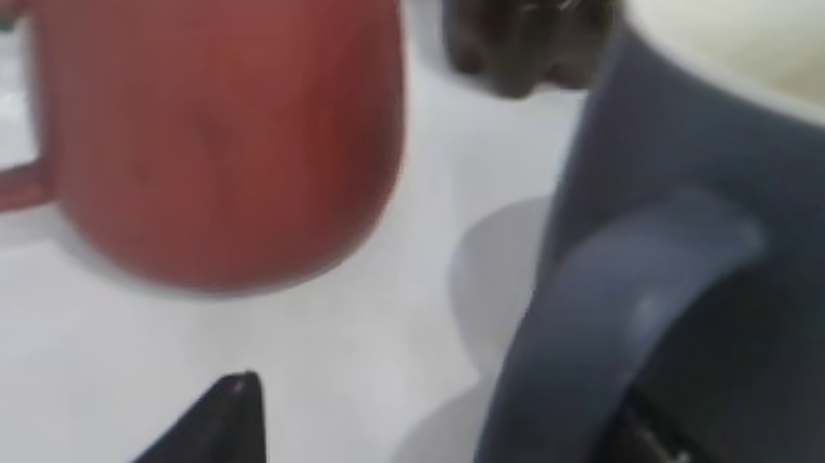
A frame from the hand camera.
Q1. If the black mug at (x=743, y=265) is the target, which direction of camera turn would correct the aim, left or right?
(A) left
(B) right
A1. (B)

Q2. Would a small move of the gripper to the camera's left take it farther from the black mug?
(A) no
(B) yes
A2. (B)

